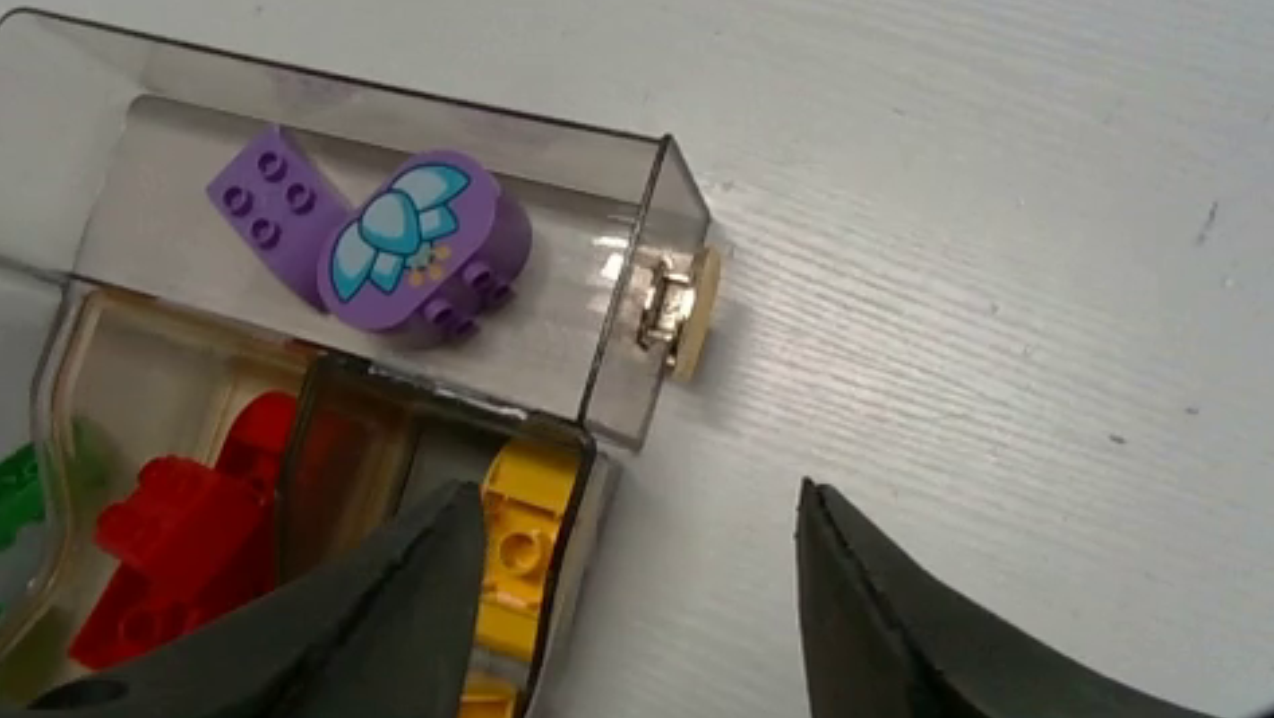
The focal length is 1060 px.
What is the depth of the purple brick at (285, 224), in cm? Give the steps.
Real size ≈ 3.2 cm
Endpoints: (256, 251), (330, 185)
Size in the image = √((330 − 256)² + (251 − 185)²) = 99 px
Distance = focal length × real size ÷ size in the image = 1060 × 3.2 ÷ 99 = 34.3 cm
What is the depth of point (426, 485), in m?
0.34
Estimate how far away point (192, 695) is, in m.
0.07
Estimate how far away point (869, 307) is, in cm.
32.1
